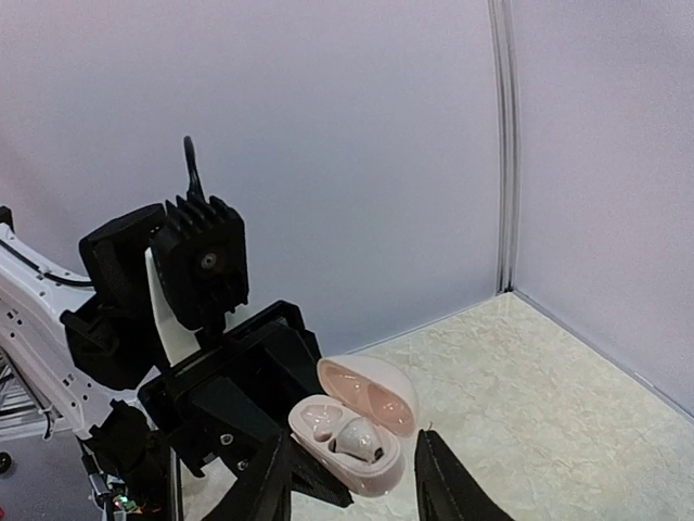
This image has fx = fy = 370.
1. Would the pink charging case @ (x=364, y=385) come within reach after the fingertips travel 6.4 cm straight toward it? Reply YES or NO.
YES
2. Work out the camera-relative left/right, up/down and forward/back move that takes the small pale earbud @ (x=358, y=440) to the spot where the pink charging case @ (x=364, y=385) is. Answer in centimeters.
0.2 to the right / 1.5 up / 1.2 forward
